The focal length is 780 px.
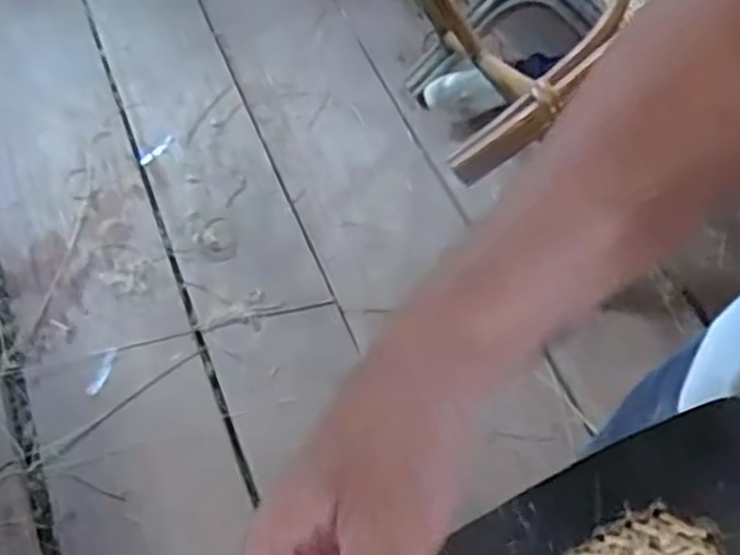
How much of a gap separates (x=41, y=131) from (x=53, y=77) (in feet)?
0.529

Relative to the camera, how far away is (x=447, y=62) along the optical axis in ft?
5.274

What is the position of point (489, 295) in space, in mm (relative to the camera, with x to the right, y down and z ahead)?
(46, 7, 305)

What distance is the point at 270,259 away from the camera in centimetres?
143.4

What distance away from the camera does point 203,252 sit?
142.8cm

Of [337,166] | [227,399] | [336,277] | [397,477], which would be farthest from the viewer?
[337,166]

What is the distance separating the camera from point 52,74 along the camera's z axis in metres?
1.655

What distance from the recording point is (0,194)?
4.913 ft

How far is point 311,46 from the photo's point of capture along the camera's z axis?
172.4cm

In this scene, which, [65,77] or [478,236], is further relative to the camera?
[65,77]

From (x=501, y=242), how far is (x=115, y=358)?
111.6 cm

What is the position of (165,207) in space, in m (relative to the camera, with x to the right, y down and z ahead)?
(-0.392, -0.134, 1.475)

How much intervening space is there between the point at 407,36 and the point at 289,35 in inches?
10.21

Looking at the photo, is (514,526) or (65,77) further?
(65,77)

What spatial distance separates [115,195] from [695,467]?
1.306 meters

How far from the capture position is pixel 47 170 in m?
1.502

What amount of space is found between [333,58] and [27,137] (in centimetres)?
66.2

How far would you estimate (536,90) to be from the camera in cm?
99.4

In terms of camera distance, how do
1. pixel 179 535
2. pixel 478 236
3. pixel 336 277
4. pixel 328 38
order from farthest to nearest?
pixel 328 38 > pixel 336 277 > pixel 179 535 > pixel 478 236

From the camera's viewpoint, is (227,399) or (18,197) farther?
(18,197)

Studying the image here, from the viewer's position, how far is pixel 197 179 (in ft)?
4.904

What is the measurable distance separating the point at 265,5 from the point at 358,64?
277 mm

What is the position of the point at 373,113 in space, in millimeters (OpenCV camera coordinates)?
(6, -337, 1616)
